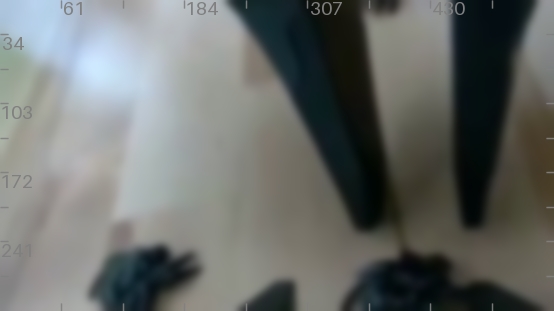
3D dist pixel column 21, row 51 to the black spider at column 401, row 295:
23.4 cm.
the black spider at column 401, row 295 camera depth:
11.0 cm.
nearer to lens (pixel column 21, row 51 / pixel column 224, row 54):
Pixel column 224, row 54.
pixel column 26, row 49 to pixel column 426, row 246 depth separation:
15.5 cm.
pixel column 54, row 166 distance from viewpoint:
19.9 cm.
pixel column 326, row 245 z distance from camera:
13.0 cm.
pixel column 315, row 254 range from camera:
12.9 cm.
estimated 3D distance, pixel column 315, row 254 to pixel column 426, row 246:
2.7 cm.
